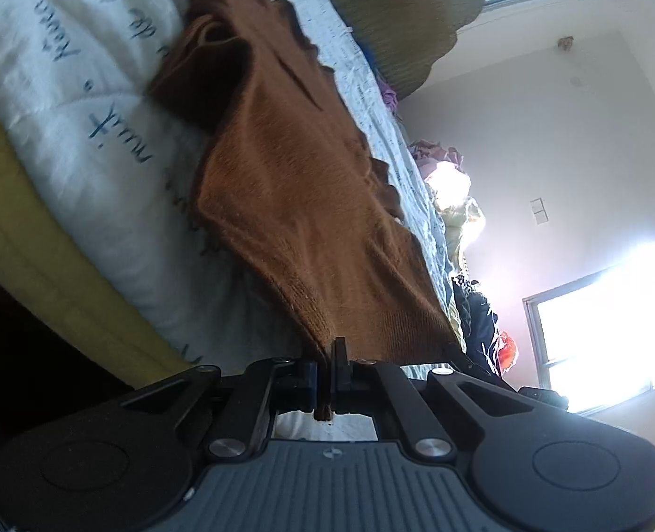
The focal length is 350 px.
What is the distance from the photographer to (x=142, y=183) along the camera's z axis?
13.3cm

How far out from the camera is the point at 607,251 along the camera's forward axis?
1.946 meters

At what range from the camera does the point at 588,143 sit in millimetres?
1927

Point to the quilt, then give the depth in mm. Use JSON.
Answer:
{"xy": [77, 128], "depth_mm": 105}

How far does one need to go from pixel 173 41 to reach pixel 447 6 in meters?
1.850

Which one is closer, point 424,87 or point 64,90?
point 64,90

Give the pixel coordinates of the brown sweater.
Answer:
[298,192]

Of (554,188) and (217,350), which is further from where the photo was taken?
(554,188)

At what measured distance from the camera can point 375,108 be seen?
778 millimetres

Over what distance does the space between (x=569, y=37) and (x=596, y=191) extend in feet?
4.047

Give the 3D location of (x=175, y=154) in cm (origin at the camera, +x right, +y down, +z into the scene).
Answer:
(-7.6, -5.6, 15.8)

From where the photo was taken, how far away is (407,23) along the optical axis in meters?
1.482

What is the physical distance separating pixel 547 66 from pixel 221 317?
295.2cm

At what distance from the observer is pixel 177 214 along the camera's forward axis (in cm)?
15.0

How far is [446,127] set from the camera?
2368 mm

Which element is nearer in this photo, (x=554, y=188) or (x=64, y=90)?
(x=64, y=90)

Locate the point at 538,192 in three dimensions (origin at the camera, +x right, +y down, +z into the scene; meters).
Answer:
(1.505, -0.524, 2.141)

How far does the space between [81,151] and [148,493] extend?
12.2 cm

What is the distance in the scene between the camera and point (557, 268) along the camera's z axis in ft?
6.995
